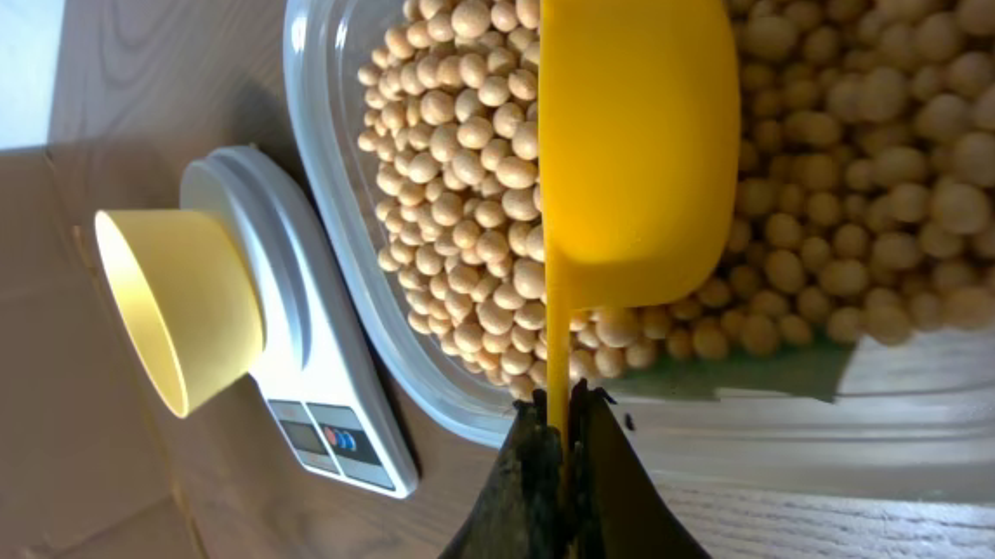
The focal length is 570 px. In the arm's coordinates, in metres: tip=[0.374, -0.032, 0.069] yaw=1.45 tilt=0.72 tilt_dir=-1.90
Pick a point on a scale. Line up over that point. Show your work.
Scale: at (313, 370)
Spot straight below the gripper: (620, 396)
Gap right in the picture: about -0.237 m
Gap up in the picture: about -0.102 m (measured parallel to the ground, though from here the point appears above the landing spot)
Picture right, in the arm's axes = (cos(yaw), sin(yaw)) = (cos(1.45), sin(1.45)) = (0.121, 0.993)
Picture up, in the arm's axes = (-sin(yaw), cos(yaw)) = (-0.993, 0.121)
Move = gap right * picture right + gap up * picture up = -0.237 * (0.121, 0.993) + (-0.102) * (-0.993, 0.121) = (0.073, -0.248) m
Goal = tip + move = (0.374, -0.032) + (0.073, -0.248) = (0.447, -0.280) m
Length of the move = sqrt(0.073^2 + (-0.248)^2) = 0.259 m
Lined up already (within 0.02 m)? 0.259 >= 0.02, so no
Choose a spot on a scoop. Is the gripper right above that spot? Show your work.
Scoop: at (641, 70)
Spot straight below the gripper: (620, 396)
Gap right in the picture: about 0.005 m
Gap up in the picture: about 0.061 m
Picture right, in the arm's axes = (cos(yaw), sin(yaw)) = (cos(1.45), sin(1.45)) = (0.121, 0.993)
Picture up, in the arm's axes = (-sin(yaw), cos(yaw)) = (-0.993, 0.121)
Move = gap right * picture right + gap up * picture up = 0.005 * (0.121, 0.993) + 0.061 * (-0.993, 0.121) = (-0.060, 0.012) m
Goal = tip + move = (0.374, -0.032) + (-0.060, 0.012) = (0.314, -0.020) m
Length of the move = sqrt((-0.060)^2 + 0.012^2) = 0.061 m
Lined up (within 0.02 m)? 0.061 >= 0.02, so no
